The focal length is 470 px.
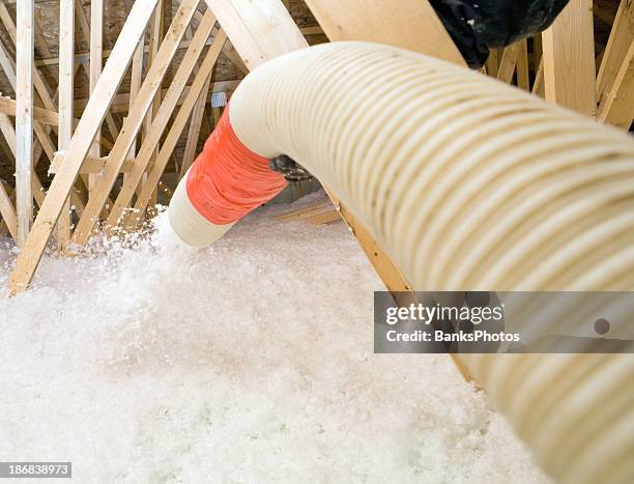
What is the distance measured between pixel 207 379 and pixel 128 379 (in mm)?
322

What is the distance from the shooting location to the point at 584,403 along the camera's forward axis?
0.31m

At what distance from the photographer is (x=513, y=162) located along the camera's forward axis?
0.40 meters

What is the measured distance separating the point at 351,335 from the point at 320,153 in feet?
5.54

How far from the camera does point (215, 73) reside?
393 cm

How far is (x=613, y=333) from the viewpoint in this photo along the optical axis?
1.09 feet

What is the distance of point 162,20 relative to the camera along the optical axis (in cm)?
321

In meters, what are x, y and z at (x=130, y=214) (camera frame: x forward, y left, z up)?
(3.32, 1.31, 0.20)

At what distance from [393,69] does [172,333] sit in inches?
74.8

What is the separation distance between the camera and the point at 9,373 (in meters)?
1.99

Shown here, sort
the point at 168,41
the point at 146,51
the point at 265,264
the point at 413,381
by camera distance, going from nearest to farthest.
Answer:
the point at 413,381 < the point at 168,41 < the point at 265,264 < the point at 146,51

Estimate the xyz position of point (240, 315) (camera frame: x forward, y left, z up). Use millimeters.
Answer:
(2373, 381, -368)

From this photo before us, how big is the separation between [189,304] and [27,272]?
0.79 meters

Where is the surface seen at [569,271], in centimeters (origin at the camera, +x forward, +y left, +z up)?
(34, -18, -2)

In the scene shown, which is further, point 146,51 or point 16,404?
point 146,51

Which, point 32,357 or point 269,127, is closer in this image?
point 269,127

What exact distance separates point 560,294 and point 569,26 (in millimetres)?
1062

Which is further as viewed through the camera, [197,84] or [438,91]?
[197,84]

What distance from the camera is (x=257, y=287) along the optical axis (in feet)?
8.59

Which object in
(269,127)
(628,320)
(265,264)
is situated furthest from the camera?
(265,264)

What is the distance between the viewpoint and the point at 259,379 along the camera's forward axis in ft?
6.32

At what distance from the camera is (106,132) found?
13.7ft

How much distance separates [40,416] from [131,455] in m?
0.45
